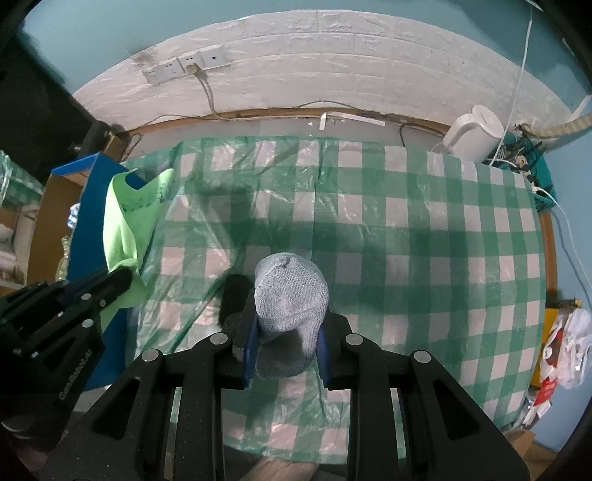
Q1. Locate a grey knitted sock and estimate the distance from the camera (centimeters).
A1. <291, 296>, 9.0 cm

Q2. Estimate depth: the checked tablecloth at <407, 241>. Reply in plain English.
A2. The checked tablecloth at <407, 241> is at a depth of 24.1 cm.

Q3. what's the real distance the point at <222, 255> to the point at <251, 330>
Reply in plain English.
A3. The real-world distance between the point at <222, 255> and the point at <251, 330> is approximately 18.8 cm.

